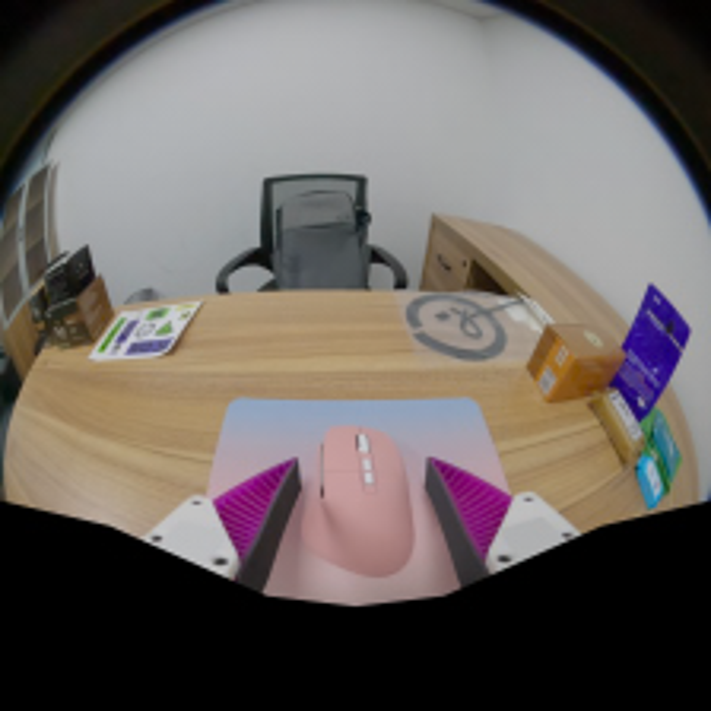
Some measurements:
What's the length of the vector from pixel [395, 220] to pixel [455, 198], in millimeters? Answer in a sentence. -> The estimated distance from pixel [455, 198] to pixel [395, 220] is 388 mm.
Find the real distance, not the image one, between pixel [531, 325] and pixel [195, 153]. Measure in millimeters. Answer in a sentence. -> A straight line from pixel [531, 325] to pixel [195, 153] would be 1687 mm long.
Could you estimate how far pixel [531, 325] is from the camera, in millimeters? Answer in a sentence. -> Looking through the camera, pixel [531, 325] is about 418 mm away.
